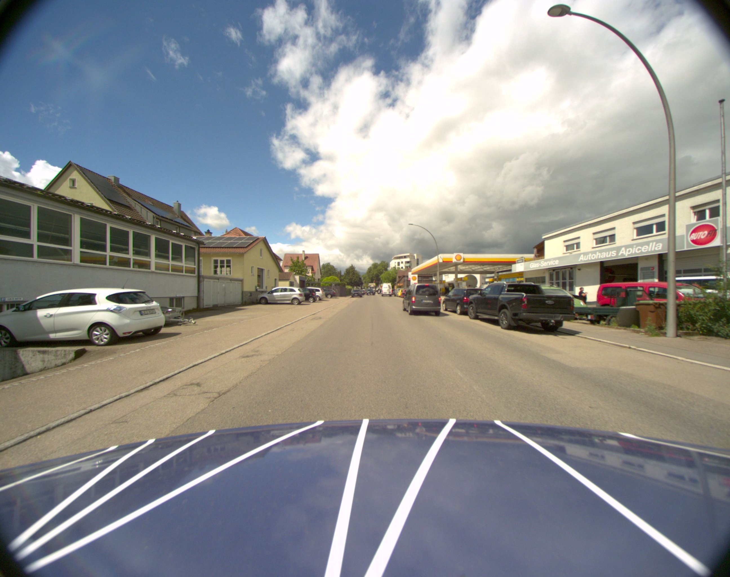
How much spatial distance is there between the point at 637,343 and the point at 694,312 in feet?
5.99

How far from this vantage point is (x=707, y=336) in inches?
294

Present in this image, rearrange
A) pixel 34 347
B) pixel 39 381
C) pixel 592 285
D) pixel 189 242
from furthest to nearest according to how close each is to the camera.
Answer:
pixel 592 285, pixel 189 242, pixel 34 347, pixel 39 381

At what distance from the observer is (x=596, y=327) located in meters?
10.4

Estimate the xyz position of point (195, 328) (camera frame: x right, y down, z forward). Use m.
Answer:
(-6.99, 1.51, 10.52)

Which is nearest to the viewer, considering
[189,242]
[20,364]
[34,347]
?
[20,364]

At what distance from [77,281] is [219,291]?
8.72 m

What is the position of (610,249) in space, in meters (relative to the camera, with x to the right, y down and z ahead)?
(18.30, -3.10, 19.21)

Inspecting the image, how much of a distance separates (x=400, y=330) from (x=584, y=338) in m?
6.39

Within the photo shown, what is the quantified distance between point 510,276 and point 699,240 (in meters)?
34.3

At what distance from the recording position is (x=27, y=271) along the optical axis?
820 centimetres

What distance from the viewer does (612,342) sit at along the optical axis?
808 cm

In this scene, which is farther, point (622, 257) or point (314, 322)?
point (622, 257)

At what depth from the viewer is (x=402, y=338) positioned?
28.2ft

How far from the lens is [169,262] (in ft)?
46.3

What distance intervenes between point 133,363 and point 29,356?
2799mm

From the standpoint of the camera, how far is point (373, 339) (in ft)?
28.3

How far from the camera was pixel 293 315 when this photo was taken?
15625 millimetres

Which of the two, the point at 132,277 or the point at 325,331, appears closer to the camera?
the point at 325,331

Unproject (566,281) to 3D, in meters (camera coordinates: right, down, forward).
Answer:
(21.45, -1.11, 27.50)

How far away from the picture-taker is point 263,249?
84.7 feet

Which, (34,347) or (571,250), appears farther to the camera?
(571,250)

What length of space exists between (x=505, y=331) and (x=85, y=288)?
634 inches
